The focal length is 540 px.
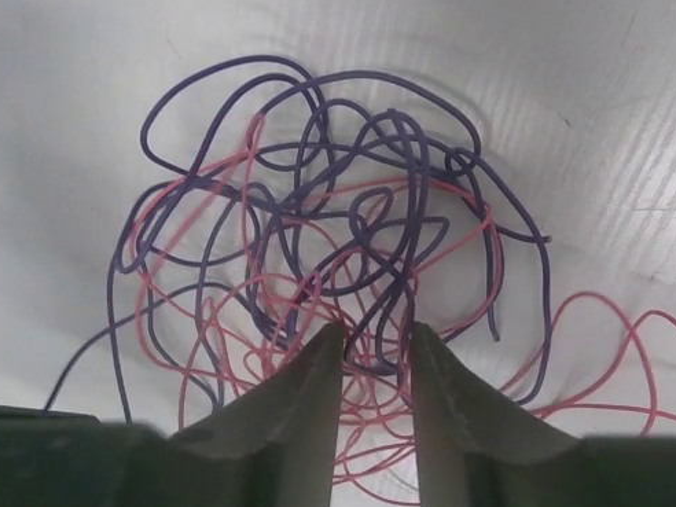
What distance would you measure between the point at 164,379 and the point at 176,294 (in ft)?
0.13

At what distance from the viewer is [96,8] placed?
19.3 centimetres

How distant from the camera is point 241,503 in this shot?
0.158 ft

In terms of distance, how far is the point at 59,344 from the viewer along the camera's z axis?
23.8cm

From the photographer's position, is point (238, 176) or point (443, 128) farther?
point (238, 176)

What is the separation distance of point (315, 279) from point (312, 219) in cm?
2.0

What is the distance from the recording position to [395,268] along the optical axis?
6.44 inches

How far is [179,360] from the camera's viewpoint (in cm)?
21.8

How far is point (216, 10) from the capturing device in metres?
0.18

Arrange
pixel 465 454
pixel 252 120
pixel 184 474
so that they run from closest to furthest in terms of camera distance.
pixel 184 474, pixel 465 454, pixel 252 120

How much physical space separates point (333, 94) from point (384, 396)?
0.328ft

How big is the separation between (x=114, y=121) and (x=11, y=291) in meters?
0.10

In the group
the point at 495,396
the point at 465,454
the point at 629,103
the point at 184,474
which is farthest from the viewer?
the point at 629,103

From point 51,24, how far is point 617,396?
0.23 meters

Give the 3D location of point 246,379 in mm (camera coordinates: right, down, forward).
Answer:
(-34, 48, 206)

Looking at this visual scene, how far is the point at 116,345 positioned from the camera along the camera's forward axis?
0.23 metres

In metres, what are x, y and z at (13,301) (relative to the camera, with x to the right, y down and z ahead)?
(-0.140, 0.021, 0.241)

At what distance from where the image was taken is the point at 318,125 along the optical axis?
0.17 metres

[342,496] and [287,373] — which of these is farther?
[342,496]

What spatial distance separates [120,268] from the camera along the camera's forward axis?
0.22m

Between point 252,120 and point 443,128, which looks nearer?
point 443,128

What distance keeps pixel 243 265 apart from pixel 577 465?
0.17 metres

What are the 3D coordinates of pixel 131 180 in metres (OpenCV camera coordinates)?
(-0.076, -0.027, 0.205)
